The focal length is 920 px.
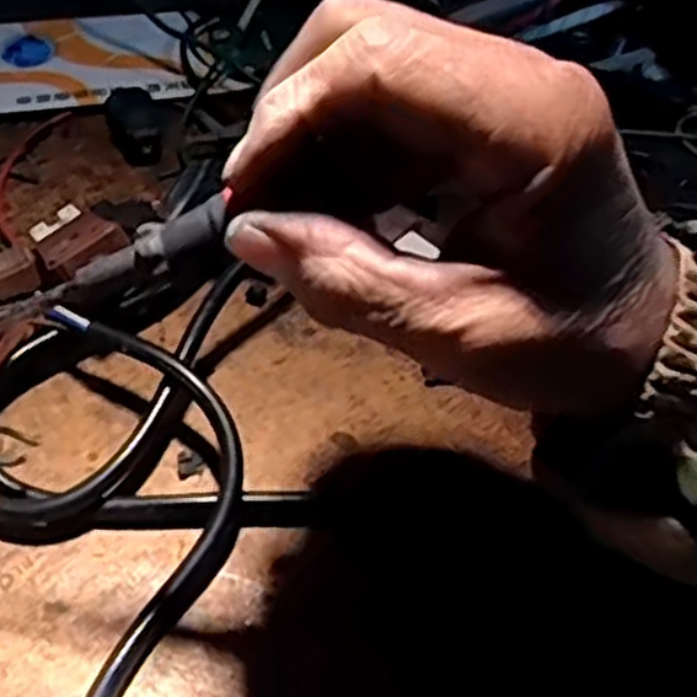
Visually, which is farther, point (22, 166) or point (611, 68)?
point (611, 68)

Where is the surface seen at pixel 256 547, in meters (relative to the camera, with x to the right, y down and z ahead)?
(-0.032, 0.066, 0.319)

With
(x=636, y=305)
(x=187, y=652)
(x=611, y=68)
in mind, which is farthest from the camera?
(x=611, y=68)

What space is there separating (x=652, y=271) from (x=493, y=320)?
0.047 metres

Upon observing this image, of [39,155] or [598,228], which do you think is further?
[39,155]

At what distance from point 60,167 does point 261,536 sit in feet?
0.689

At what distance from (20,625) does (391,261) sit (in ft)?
0.578

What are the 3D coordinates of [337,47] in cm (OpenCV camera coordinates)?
(-0.2, -6.6, 19.5)

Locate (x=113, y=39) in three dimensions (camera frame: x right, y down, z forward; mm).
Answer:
(-129, -170, 485)

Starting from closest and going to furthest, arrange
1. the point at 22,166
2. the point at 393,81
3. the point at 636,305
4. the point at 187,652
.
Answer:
the point at 393,81 < the point at 636,305 < the point at 187,652 < the point at 22,166

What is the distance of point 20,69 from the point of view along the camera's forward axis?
0.463 m

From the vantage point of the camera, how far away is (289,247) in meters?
0.209

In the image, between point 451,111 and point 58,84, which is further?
point 58,84

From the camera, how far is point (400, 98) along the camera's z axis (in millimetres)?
193

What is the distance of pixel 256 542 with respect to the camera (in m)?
0.320

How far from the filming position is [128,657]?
0.938ft

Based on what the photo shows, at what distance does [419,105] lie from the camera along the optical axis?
194 mm

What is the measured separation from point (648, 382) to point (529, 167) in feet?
0.217

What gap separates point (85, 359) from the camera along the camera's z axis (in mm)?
356

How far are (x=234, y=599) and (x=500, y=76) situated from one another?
0.189m

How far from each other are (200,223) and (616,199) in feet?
0.321

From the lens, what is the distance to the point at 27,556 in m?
0.307

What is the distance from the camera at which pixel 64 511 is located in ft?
1.025
